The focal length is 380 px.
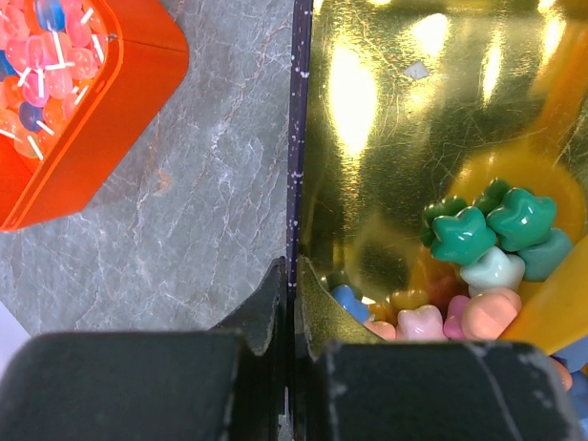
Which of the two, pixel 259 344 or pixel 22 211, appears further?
pixel 22 211

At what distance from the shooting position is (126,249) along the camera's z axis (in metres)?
0.294

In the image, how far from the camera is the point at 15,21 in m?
0.260

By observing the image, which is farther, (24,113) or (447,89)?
(24,113)

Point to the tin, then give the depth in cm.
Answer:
(387, 132), 16.5 cm

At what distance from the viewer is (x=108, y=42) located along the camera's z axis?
177 mm

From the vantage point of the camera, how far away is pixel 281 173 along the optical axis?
0.740 feet

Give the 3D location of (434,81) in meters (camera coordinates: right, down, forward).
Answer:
(0.060, -0.059, 0.157)

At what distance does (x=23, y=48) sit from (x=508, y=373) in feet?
1.124

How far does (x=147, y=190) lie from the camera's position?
270 millimetres

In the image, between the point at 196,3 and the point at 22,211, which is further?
the point at 22,211

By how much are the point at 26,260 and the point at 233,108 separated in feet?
0.887

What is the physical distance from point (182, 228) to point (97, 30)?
138 millimetres

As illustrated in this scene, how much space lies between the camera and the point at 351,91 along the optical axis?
0.161 m

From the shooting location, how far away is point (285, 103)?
21.3 centimetres

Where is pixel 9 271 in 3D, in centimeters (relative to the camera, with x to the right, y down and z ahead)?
(-28.1, 5.0, 36.7)

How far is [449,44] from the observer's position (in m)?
0.152

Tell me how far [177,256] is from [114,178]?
0.076 m
